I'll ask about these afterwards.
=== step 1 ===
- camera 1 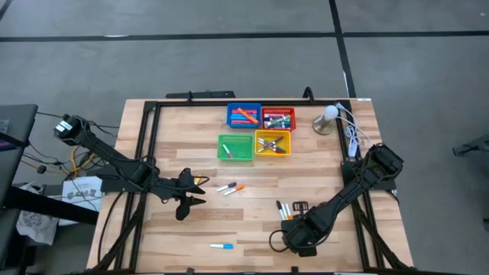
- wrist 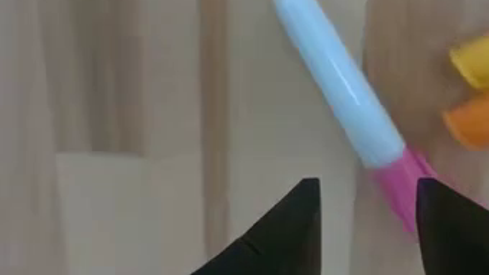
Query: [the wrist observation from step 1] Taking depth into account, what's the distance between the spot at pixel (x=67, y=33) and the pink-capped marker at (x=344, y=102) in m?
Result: They're about 0.08 m apart.
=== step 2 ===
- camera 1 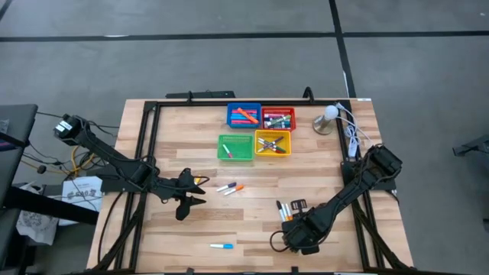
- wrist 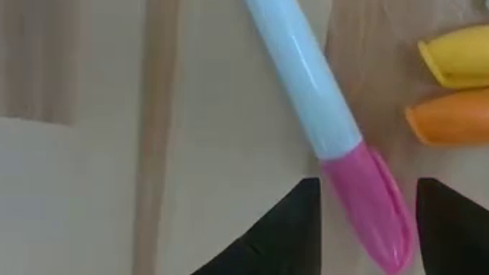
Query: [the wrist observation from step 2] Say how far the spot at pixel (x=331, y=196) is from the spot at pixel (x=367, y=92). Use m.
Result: 0.03 m or so.
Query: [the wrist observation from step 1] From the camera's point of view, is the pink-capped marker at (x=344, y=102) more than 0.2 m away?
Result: no
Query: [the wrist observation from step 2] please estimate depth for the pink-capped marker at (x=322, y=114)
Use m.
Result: About 0.11 m.
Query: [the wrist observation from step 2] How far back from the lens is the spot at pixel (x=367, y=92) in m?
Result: It's roughly 0.12 m from the lens.
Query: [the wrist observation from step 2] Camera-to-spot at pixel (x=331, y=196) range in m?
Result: Roughly 0.13 m.
